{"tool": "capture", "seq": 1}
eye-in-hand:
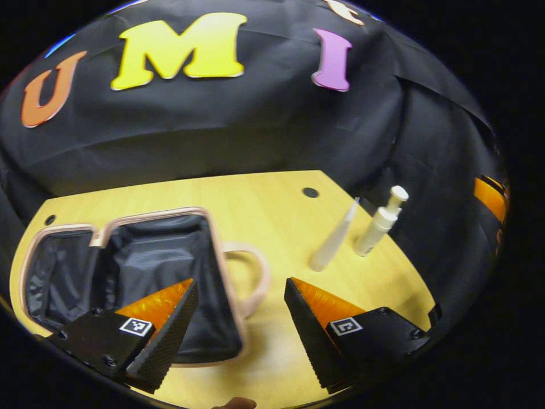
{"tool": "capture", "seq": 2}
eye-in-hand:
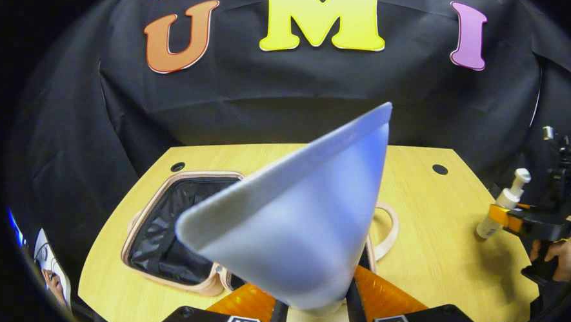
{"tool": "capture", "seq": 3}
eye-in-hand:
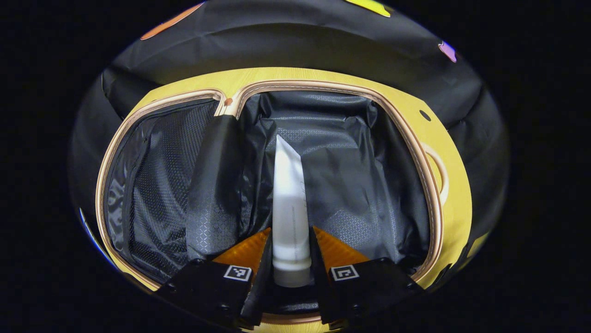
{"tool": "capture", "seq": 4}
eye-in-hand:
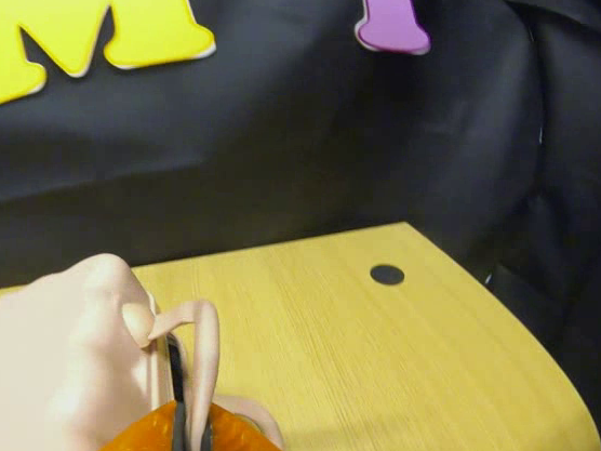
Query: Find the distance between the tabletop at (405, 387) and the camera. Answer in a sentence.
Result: In camera coordinates, the tabletop at (405, 387) has a depth of 325 millimetres.
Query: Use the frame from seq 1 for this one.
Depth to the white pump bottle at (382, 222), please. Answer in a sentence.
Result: The white pump bottle at (382, 222) is at a depth of 302 millimetres.
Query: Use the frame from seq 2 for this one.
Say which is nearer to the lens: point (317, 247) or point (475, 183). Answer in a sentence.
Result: Comparing how far point (317, 247) and point (475, 183) are from the camera, the nearer is point (317, 247).
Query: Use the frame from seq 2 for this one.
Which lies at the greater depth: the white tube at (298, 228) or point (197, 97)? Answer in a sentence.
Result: Of the white tube at (298, 228) and point (197, 97), the one sitting further away is point (197, 97).
